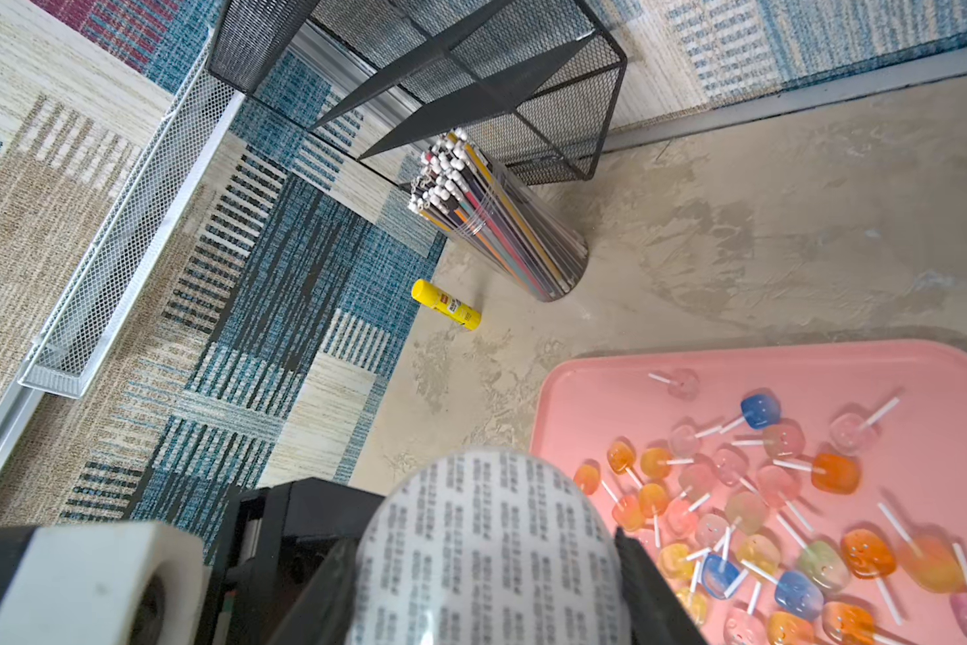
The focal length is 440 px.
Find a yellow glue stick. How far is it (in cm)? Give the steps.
Position in the image: (428, 295)
Endpoints: (412, 286), (480, 322)
Apparent size = √((480 − 412)² + (322 − 286)²) = 77 px
Real size ≈ 10.1 cm
Distance = focal length × real size ÷ apparent size = 440 × 10.1 ÷ 77 = 57.7 cm
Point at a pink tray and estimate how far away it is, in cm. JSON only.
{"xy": [941, 464], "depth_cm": 23.6}
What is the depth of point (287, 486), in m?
0.156
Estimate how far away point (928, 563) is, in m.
0.226
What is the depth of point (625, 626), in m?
0.079
